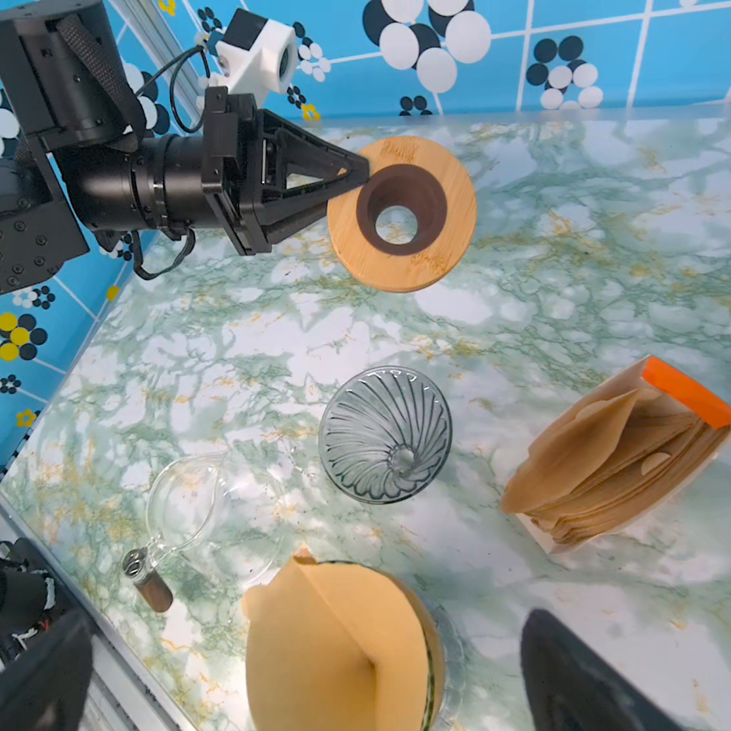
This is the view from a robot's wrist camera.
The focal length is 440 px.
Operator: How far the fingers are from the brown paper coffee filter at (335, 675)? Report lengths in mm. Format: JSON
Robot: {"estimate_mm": 192}
